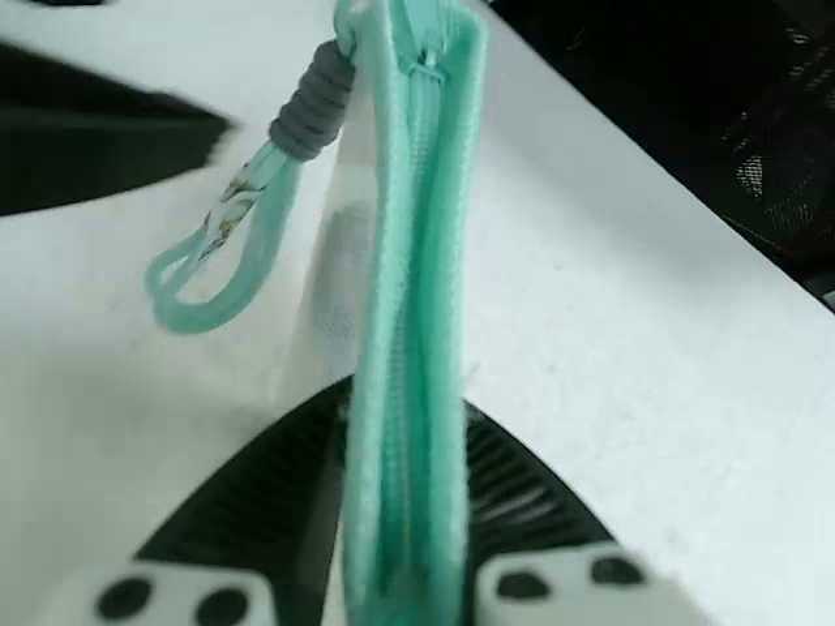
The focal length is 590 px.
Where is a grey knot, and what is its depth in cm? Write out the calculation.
Position in the image: (305, 127)
Edges: (289, 154), (347, 59)
Size in pixels = √((347 − 289)² + (154 − 59)²) = 111 px
Physical size ≈ 2.8 cm
Depth = focal length × physical size ÷ size in pixels = 590 × 2.8 ÷ 111 = 14.9 cm
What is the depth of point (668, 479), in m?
0.37
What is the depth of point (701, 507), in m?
0.37
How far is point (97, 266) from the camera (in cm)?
30.9
